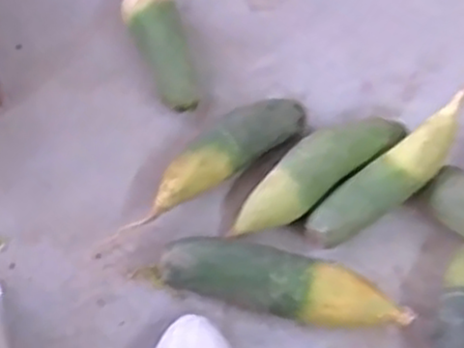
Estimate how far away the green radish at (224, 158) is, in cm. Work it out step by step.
Endpoints: (120, 232), (306, 114)
Actual span ~ 23.0 cm
Span in pixels = sqrt((306 - 120)**2 + (232 - 114)**2) = 220 px
Focal length ~ 760 px
Distance from the camera = focal length * actual span / span in pixels = 760 * 23.0 / 220 = 79.5 cm
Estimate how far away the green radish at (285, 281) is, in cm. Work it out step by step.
Endpoints: (164, 252), (413, 320)
Actual span ~ 24.3 cm
Span in pixels = sqrt((413 - 164)**2 + (320 - 252)**2) = 258 px
Distance from the camera = focal length * actual span / span in pixels = 760 * 24.3 / 258 = 71.6 cm
